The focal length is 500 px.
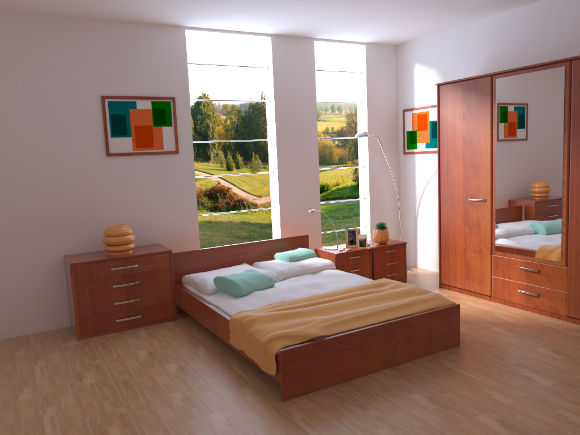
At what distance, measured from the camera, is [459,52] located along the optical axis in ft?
16.7

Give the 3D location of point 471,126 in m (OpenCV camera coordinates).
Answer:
(1.62, -0.81, 4.49)

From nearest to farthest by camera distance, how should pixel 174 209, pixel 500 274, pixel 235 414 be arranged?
pixel 235 414
pixel 500 274
pixel 174 209

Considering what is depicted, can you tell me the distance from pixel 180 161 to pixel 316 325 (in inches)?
91.3

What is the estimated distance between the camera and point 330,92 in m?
7.48

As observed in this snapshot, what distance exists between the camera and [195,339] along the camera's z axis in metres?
3.88

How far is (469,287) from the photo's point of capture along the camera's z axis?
4.69 m

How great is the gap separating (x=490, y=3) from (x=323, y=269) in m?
2.73

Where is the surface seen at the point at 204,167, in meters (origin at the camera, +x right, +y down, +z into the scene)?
(-1.19, -0.69, 6.99)

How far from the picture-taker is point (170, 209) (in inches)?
184

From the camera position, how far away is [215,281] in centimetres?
400

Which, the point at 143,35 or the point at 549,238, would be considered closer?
the point at 549,238

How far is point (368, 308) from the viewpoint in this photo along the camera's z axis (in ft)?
11.1

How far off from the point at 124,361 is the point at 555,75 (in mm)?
3776

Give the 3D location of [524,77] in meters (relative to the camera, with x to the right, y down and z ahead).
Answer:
(1.86, -1.11, 3.99)

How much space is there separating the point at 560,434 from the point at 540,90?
2595 mm

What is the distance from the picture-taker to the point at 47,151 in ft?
13.5

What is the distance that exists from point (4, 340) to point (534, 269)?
4.33m

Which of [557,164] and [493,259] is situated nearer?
[557,164]

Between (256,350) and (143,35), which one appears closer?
(256,350)

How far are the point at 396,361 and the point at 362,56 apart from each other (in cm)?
369

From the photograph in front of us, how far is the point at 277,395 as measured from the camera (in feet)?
9.53

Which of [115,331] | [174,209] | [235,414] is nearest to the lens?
[235,414]
